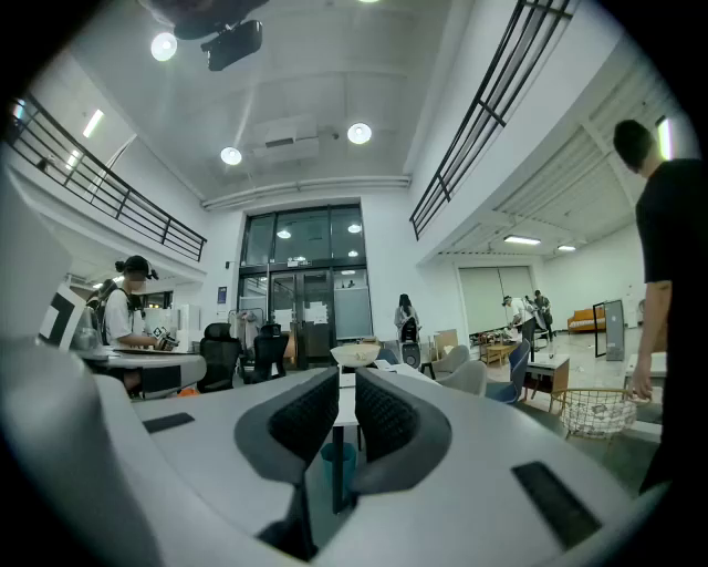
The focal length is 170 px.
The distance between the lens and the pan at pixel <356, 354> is 0.75 m.
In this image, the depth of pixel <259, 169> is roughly 3.92 m.
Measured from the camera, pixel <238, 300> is 3.93 m away.
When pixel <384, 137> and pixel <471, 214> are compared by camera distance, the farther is pixel <384, 137>.
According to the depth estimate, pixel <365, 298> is 3.97 m from the camera.
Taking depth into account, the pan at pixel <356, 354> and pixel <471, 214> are 2.32 m apart.
